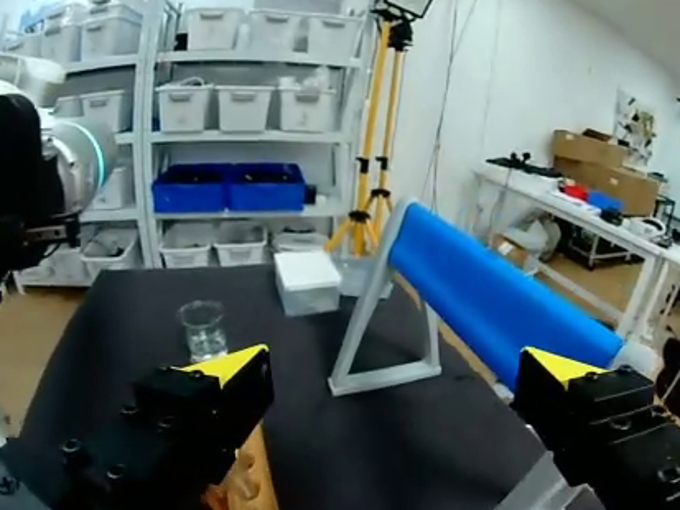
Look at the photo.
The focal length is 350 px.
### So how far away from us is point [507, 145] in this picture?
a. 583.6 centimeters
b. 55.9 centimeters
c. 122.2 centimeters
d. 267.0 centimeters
d.

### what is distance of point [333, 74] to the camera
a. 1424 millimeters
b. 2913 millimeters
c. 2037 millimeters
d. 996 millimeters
c.

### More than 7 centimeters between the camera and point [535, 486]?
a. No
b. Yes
b.

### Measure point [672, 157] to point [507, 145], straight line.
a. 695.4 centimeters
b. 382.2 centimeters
b.

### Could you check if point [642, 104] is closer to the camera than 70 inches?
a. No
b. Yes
a.

